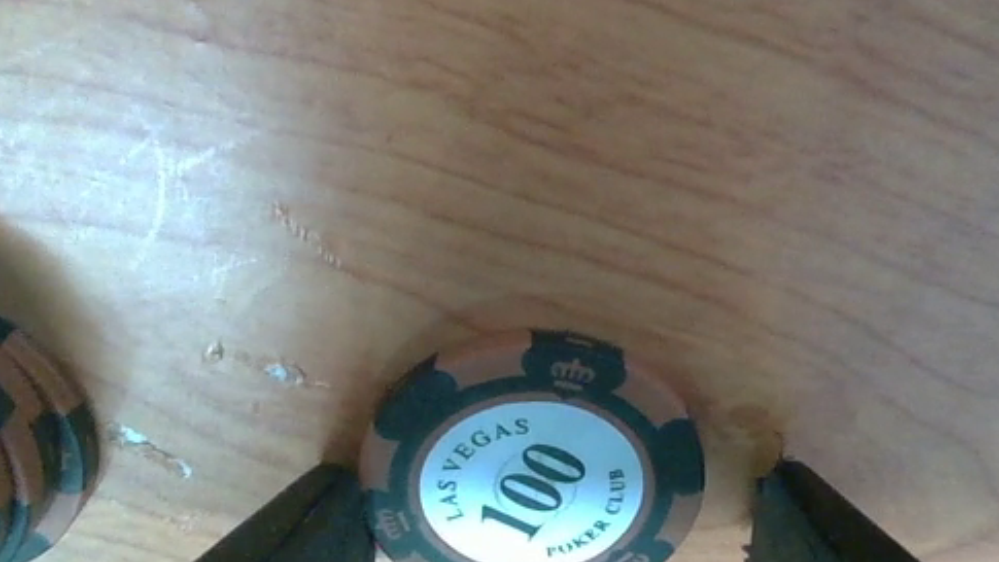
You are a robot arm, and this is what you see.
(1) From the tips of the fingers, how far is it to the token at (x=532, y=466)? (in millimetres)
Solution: 10 mm
